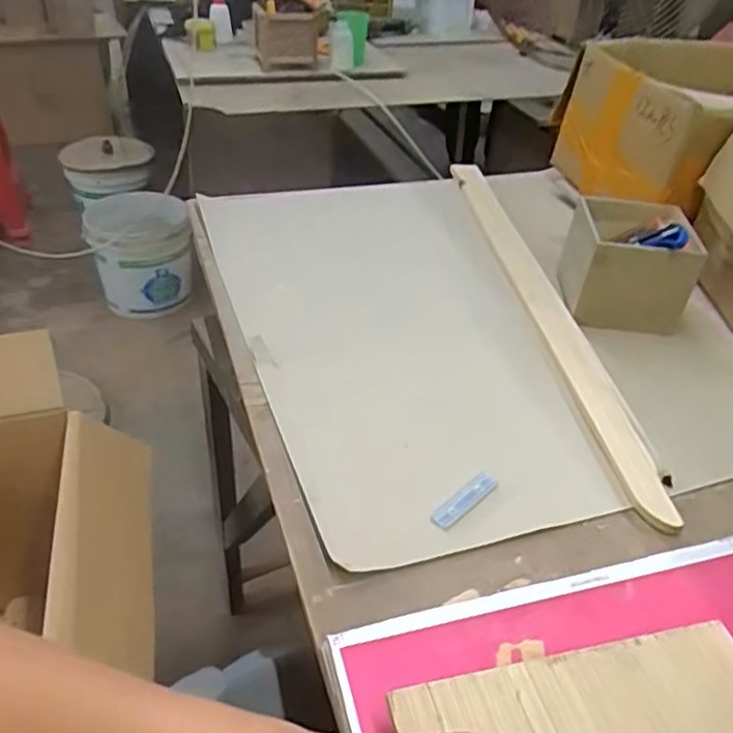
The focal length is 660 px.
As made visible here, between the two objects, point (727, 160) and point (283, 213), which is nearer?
point (727, 160)

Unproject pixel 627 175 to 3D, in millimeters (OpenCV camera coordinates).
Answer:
(376, -275, 952)

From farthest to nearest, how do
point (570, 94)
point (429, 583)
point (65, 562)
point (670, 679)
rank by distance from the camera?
point (570, 94), point (65, 562), point (429, 583), point (670, 679)

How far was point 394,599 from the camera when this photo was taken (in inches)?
19.60

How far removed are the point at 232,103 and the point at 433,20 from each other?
71.7 cm

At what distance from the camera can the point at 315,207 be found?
3.452 feet

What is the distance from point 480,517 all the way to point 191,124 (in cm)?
139.4

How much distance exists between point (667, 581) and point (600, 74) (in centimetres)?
75.9

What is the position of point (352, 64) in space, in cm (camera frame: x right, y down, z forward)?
(-3.5, -76.1, 166.9)

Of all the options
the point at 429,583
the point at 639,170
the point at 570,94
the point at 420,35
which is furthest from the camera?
the point at 420,35

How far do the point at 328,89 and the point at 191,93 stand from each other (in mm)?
323

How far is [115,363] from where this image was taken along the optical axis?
167.1 cm

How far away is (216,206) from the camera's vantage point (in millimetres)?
995

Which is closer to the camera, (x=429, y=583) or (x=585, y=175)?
(x=429, y=583)

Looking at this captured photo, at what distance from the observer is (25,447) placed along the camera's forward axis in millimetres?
765

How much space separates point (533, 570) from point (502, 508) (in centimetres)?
6.1

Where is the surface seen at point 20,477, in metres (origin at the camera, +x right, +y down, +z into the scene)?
(-0.401, 0.129, 0.767)

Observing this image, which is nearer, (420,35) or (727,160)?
(727,160)

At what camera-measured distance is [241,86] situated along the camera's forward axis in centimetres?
153.2

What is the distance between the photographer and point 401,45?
1932mm

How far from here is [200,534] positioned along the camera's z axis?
4.550ft

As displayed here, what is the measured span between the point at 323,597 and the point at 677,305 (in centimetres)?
54.3

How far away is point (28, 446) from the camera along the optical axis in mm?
766
